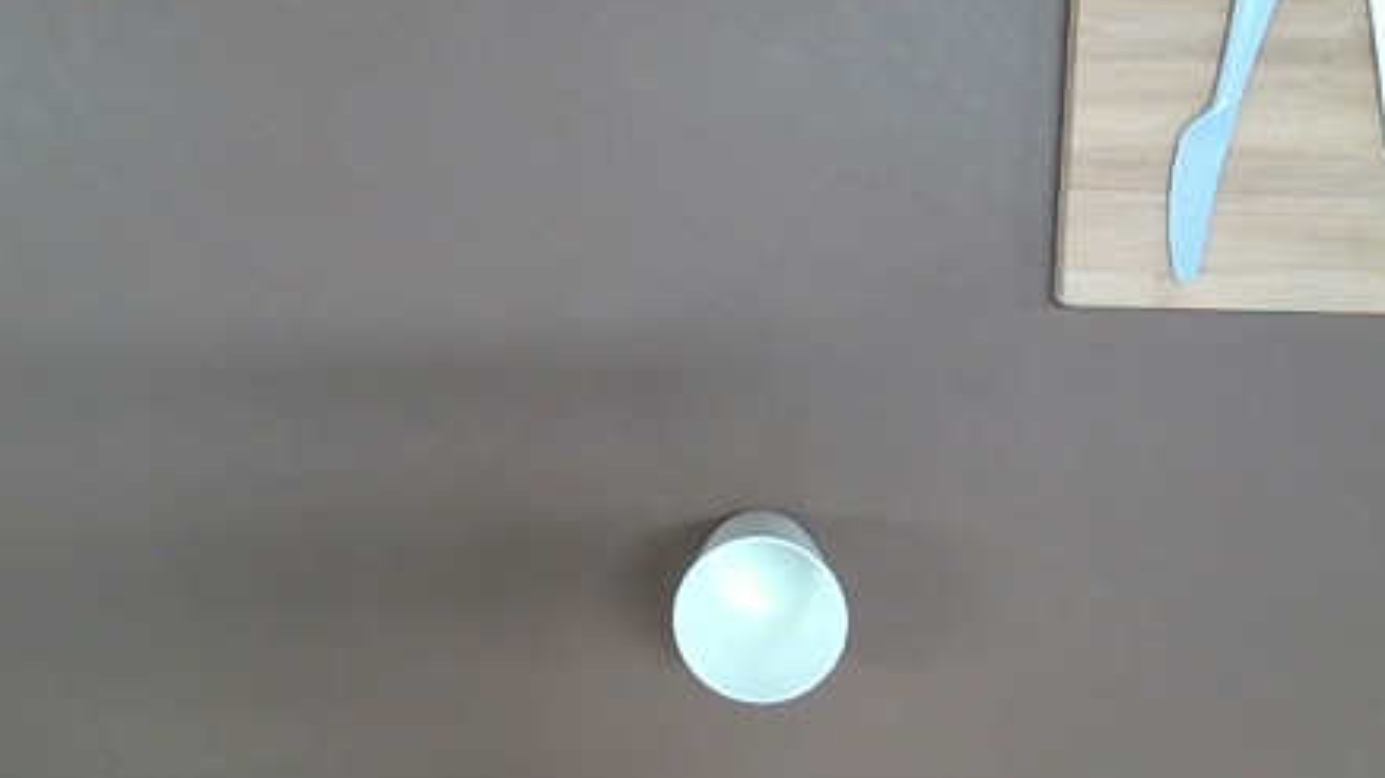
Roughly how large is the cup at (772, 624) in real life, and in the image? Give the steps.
True span ≈ 7.6 cm
Edge pixels: (700, 553), (824, 676)
Span in the image = √((824 − 700)² + (676 − 553)²) = 175 px
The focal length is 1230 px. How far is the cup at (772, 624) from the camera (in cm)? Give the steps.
Distance = focal length × true span / span in the image = 1230 × 7.6 / 175 = 53.4 cm
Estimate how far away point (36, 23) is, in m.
0.575
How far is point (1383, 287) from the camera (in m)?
0.579
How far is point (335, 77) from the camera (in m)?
0.578
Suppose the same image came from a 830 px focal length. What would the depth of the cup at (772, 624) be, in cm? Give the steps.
Distance = focal length × true span / span in the image = 830 × 7.6 / 175 = 36.0 cm
